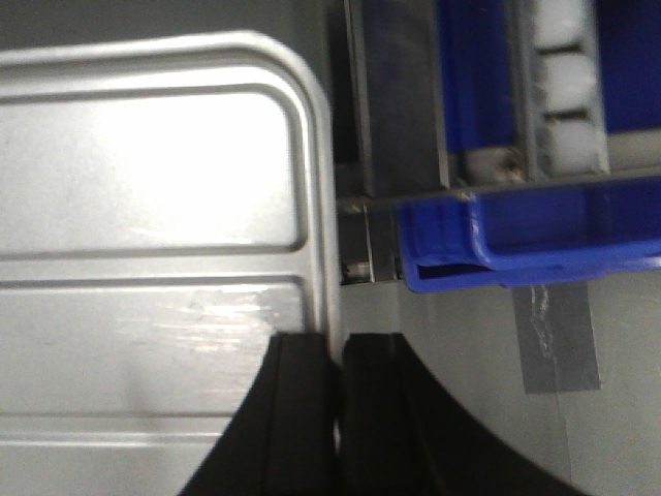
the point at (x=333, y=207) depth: 12 cm
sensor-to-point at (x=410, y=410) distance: 8 cm
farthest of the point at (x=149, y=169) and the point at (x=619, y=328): the point at (x=619, y=328)
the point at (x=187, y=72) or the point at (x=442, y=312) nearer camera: the point at (x=187, y=72)
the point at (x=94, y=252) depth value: 13 cm
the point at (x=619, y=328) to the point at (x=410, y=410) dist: 102 cm
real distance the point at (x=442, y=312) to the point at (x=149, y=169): 92 cm
